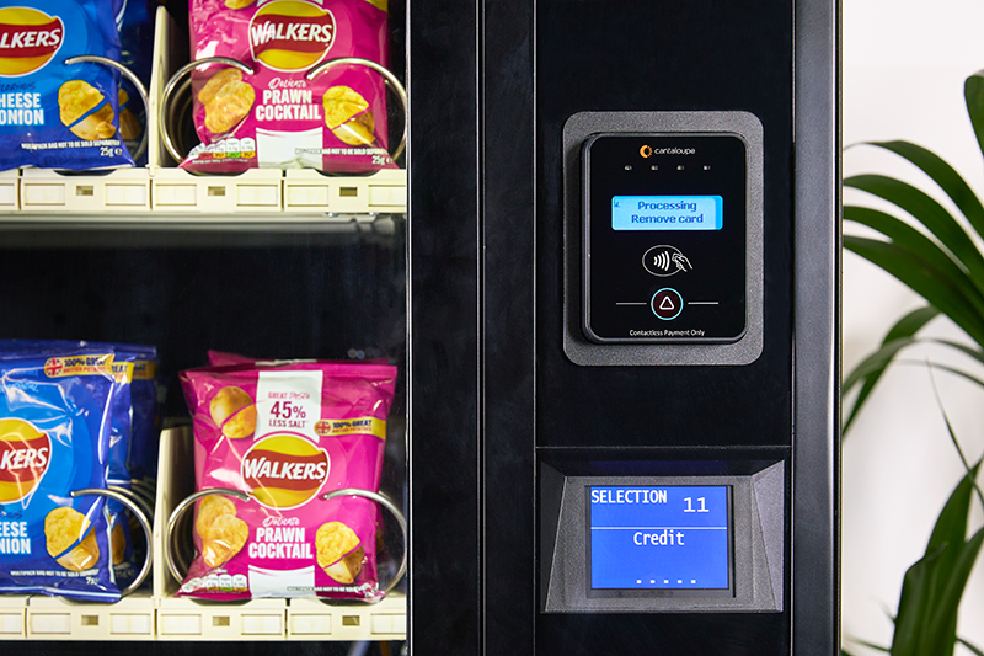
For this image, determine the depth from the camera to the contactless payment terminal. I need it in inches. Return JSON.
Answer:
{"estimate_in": 17.9}
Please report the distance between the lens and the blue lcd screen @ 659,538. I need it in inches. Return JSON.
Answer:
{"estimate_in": 17.7}
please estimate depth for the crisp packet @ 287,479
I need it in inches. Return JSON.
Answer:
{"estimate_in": 20.6}
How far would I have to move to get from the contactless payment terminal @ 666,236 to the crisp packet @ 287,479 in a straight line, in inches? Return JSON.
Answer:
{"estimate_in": 11.4}
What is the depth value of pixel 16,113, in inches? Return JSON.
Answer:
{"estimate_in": 20.9}
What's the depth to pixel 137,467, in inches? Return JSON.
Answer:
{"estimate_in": 22.3}
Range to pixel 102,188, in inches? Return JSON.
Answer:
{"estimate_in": 19.5}
